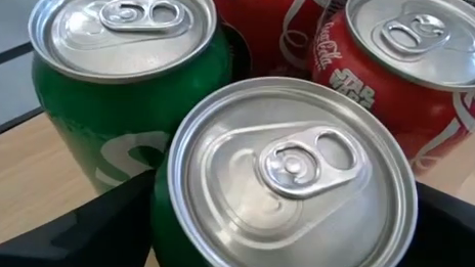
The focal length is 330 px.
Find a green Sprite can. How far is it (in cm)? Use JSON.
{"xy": [132, 58], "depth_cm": 9.0}
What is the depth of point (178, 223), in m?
0.073
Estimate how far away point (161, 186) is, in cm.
8.3
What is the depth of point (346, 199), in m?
0.073
